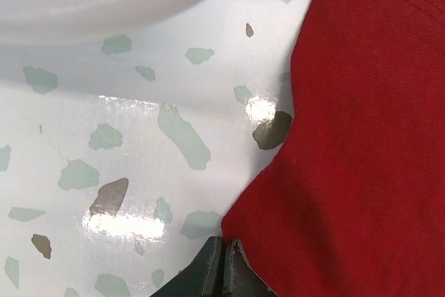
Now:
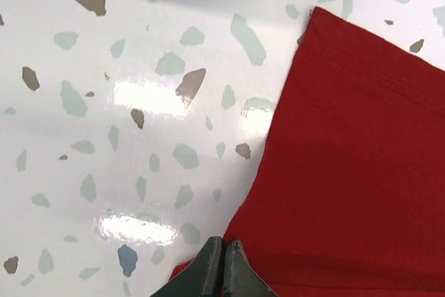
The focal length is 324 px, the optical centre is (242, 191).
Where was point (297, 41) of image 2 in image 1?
[253, 134]
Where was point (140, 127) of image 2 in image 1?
[46, 257]
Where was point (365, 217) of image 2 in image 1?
out of view
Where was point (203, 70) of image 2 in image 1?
[124, 181]
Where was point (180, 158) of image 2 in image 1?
[104, 292]
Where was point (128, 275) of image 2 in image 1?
out of view
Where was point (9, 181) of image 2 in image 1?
out of view
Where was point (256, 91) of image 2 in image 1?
[199, 203]
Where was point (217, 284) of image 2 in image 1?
on the gripper
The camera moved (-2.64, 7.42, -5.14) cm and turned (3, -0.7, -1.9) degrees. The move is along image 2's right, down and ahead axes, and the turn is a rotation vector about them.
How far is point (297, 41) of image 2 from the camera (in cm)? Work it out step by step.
Same point in image 1: (253, 134)
Lens distortion: small
With the camera's turn undone = (253, 134) rotated by (-3, 0.7, 1.9) degrees = (258, 152)
Parallax in y = 152 - 41 = 111 px
Pixels from centre = 152 - 191 = -39 px
Depth = (focal length · move down - pixels from centre · move ahead) / parallax = (324 · 7.42 - (-39) · (-5.14)) / 111 = (2404.08 - 200.46) / 111 = 2203.62 / 111 = 19.9 cm
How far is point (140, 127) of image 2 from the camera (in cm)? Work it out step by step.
Same point in image 1: (46, 257)
Lens distortion: small
With the camera's turn undone = (46, 257) rotated by (-3, 0.7, 1.9) degrees = (47, 268)
Parallax in y = 268 - 127 = 141 px
Pixels from centre = 268 - 191 = 77 px
Depth = (focal length · move down - pixels from centre · move ahead) / parallax = (324 · 7.42 - 77 · (-5.14)) / 141 = (2404.08 - (-395.78)) / 141 = 2799.86 / 141 = 19.9 cm
